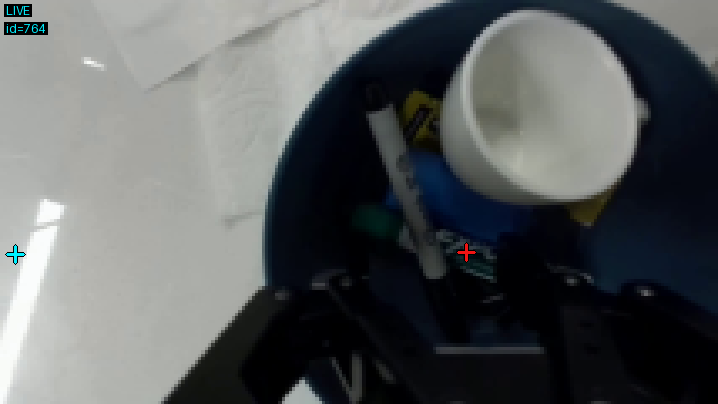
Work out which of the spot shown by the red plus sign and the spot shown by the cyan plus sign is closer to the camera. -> the spot shown by the red plus sign
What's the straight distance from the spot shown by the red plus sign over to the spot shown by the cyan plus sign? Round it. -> about 22 cm
